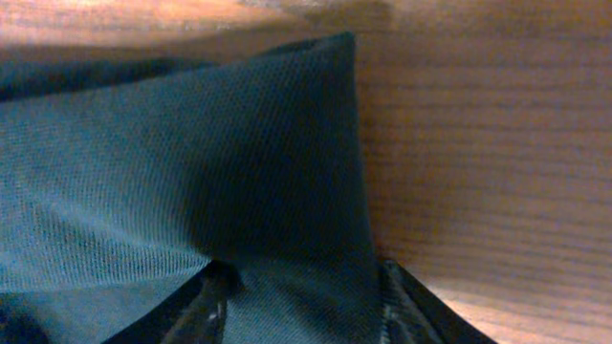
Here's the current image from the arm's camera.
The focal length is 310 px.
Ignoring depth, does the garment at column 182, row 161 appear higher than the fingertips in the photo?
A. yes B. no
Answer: A
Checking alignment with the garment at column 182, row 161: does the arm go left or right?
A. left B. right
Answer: A
